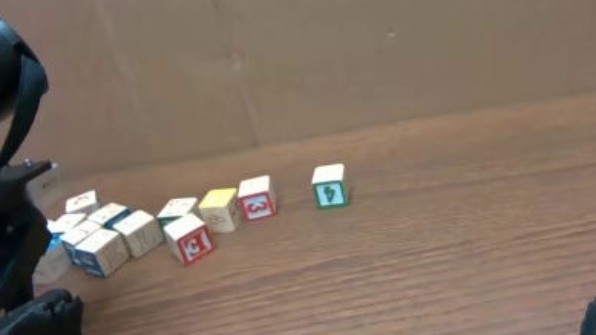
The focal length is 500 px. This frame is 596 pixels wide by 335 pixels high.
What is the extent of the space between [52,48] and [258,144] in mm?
275

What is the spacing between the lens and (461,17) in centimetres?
55.3

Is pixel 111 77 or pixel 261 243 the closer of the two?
pixel 261 243

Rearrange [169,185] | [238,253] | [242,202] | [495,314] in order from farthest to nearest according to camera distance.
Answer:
[169,185] > [242,202] > [238,253] > [495,314]

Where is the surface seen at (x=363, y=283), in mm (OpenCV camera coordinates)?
(51, 88, 381)

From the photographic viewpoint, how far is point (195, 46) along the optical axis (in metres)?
0.604

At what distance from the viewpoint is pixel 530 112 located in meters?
0.562

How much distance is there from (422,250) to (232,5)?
357 millimetres

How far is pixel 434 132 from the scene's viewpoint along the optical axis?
57.3 centimetres

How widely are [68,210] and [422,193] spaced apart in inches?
14.61

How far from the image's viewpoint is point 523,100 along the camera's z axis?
0.592m

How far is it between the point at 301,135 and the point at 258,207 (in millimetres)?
179

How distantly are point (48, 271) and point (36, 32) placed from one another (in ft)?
0.987

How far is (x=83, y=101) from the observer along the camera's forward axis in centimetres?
65.9

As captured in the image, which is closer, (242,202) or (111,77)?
(242,202)

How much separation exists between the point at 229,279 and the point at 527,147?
32.2 centimetres

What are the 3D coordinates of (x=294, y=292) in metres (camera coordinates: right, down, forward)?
(-0.001, 0.097, 0.393)

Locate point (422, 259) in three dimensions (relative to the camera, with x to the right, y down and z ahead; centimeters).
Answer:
(9.8, 7.2, 38.8)

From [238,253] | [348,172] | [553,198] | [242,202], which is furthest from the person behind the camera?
[348,172]

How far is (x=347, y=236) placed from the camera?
17.30 inches

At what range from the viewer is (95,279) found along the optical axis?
0.480 m

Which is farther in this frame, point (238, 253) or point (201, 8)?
point (201, 8)

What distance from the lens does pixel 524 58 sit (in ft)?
1.864
